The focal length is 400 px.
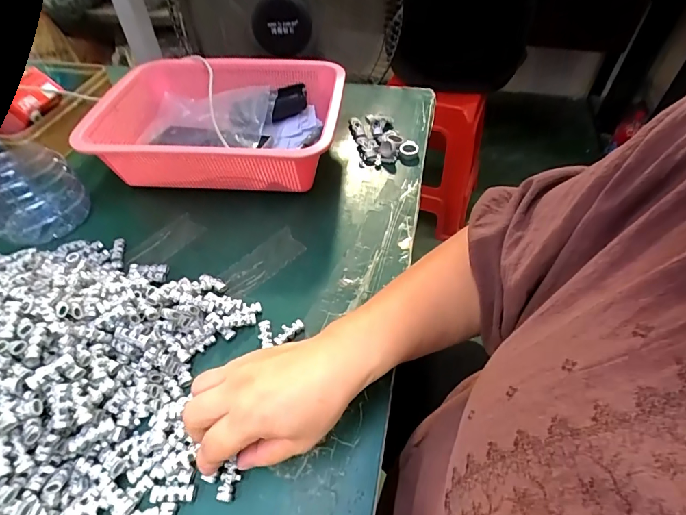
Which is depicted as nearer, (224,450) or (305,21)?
(224,450)

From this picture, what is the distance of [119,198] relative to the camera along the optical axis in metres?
0.50

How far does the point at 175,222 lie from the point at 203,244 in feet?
0.17

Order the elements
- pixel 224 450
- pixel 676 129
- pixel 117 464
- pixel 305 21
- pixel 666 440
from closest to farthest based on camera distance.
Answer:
1. pixel 666 440
2. pixel 676 129
3. pixel 224 450
4. pixel 117 464
5. pixel 305 21

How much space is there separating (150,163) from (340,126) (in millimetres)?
262

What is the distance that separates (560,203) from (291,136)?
0.36 meters

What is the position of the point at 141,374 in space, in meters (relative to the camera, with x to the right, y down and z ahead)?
(-0.164, 0.095, 0.323)

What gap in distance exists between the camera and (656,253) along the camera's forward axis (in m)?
0.18

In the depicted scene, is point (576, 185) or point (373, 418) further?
point (373, 418)

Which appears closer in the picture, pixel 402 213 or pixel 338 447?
pixel 338 447

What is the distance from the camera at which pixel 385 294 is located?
0.33m

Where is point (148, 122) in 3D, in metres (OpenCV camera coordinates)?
(-0.275, -0.191, 0.563)

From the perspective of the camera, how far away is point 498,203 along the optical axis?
354 mm

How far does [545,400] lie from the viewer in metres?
0.19

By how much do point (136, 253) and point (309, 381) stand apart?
0.29m

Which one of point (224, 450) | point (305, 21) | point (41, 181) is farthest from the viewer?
point (305, 21)

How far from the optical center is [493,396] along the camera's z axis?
0.22m

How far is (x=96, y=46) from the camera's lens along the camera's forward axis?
74.03 inches

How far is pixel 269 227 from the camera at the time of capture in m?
0.46

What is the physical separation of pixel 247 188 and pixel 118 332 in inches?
8.85

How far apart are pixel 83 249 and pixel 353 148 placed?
0.35 m

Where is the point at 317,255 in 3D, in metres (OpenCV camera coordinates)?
(-0.028, -0.003, 0.433)

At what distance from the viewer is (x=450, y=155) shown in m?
1.23
